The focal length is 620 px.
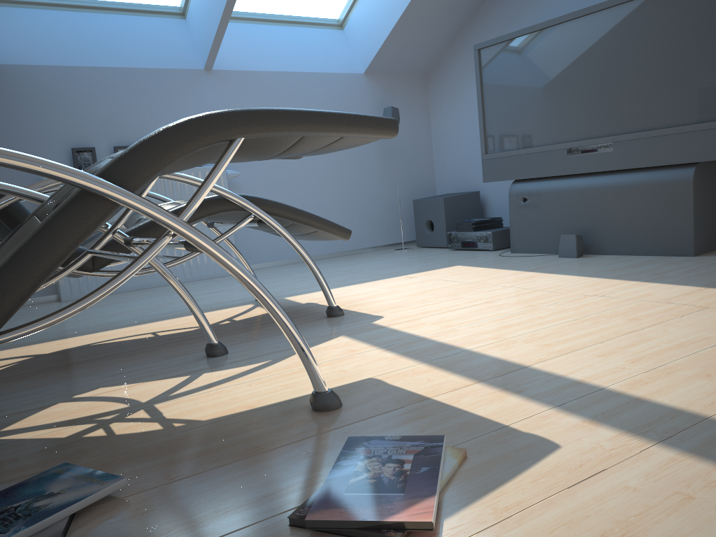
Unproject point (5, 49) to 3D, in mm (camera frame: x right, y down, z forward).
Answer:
(-2208, -1372, 3882)

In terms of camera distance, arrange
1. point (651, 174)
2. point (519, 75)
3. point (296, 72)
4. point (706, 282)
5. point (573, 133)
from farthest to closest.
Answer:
point (296, 72), point (519, 75), point (573, 133), point (651, 174), point (706, 282)

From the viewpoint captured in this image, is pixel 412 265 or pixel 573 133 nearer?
pixel 573 133

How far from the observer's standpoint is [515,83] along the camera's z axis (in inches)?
161

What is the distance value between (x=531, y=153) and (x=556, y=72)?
1.70ft

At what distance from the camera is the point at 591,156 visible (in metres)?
3.72

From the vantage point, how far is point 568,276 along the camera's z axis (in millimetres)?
3044

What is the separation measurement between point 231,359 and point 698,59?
2.81m

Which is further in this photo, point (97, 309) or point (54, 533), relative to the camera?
point (97, 309)

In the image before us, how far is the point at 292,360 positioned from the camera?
1950 millimetres

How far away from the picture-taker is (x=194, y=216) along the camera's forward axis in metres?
2.30

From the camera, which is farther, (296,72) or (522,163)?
(296,72)

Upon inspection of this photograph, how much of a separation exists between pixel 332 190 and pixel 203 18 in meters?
1.61

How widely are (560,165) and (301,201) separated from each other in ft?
6.68

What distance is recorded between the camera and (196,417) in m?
1.50

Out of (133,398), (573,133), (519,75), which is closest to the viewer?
(133,398)

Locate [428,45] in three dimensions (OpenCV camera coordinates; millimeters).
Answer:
(586, -1863, 5171)

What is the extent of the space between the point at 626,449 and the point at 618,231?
2.76 meters

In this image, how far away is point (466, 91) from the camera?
205 inches

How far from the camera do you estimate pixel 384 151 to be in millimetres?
5380

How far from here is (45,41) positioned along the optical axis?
4036 mm

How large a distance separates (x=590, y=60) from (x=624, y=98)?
324 millimetres

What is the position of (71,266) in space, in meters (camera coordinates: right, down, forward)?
(-0.83, -0.01, 1.80)
